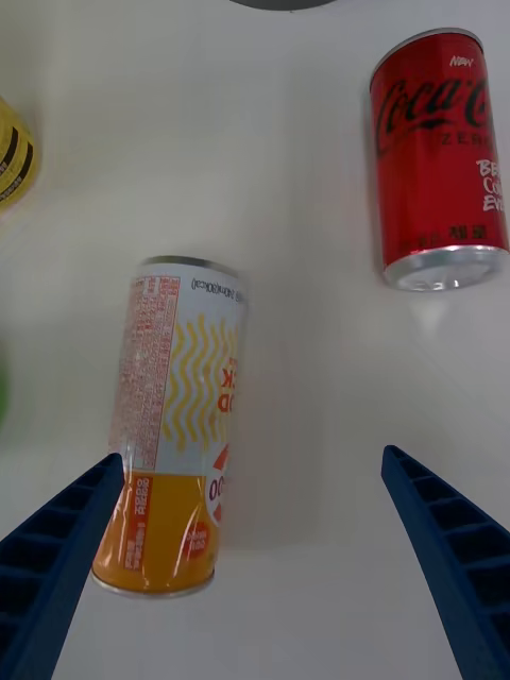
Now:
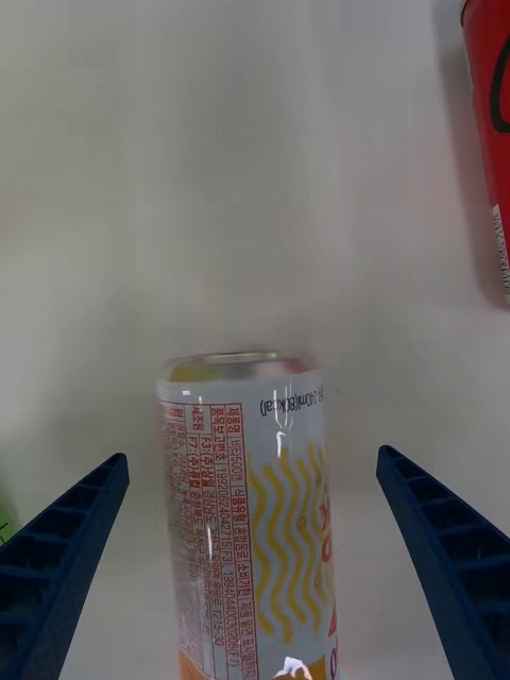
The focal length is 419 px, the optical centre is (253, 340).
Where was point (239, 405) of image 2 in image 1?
[179, 278]
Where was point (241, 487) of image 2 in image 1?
[169, 331]
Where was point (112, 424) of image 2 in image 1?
[98, 326]
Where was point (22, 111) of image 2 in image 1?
[90, 114]
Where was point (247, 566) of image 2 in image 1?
[162, 386]
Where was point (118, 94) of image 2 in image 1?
[154, 113]
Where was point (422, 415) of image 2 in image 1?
[323, 353]
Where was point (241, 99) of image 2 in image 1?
[233, 126]
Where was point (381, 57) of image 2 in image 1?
[328, 114]
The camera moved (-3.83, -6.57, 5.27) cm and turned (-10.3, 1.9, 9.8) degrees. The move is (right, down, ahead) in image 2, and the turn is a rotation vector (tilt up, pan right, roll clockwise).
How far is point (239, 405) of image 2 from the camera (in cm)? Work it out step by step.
Match in image 1: (179, 278)
Lens distortion: small
Without the rotation = (179, 278) rotated by (10.3, -1.9, -9.8) degrees = (145, 213)
Shift in y = 213 − 405 = -192 px
Pixels from centre = 213 − 340 = -127 px
Depth = (focal length × move down − pixels from centre × move ahead) ÷ shift = (419 × (-6.57) − (-127) × 5.27) ÷ (-192) = (-2752.83 − (-669.29)) ÷ (-192) = -2083.54 ÷ (-192) = 10.9 cm
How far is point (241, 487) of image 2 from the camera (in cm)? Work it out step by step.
Match in image 1: (169, 331)
Lens distortion: small
Without the rotation = (169, 331) rotated by (10.3, -1.9, -9.8) degrees = (146, 271)
Shift in y = 271 − 487 = -216 px
Pixels from centre = 271 − 340 = -69 px
Depth = (focal length × move down − pixels from centre × move ahead) ÷ shift = (419 × (-6.57) − (-69) × 5.27) ÷ (-216) = (-2752.83 − (-363.63)) ÷ (-216) = -2389.2 ÷ (-216) = 11.1 cm
